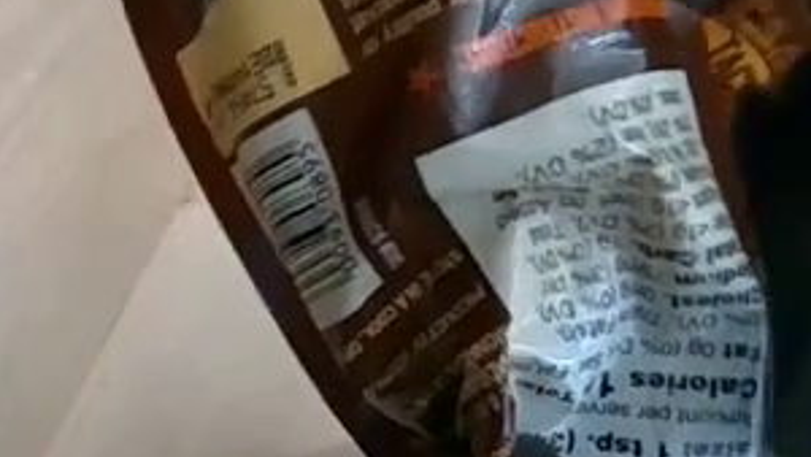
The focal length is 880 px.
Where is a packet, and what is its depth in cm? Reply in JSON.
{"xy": [423, 41], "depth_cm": 10.1}
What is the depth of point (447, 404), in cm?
10.6
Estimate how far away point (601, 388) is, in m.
0.106
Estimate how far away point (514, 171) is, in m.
0.102
